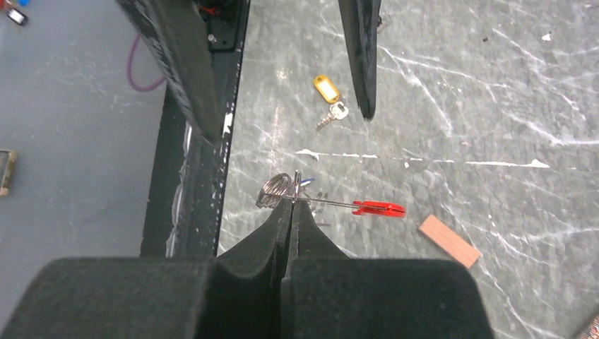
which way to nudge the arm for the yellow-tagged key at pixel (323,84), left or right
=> right
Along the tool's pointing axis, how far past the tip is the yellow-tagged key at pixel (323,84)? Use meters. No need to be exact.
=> 0.30 meters
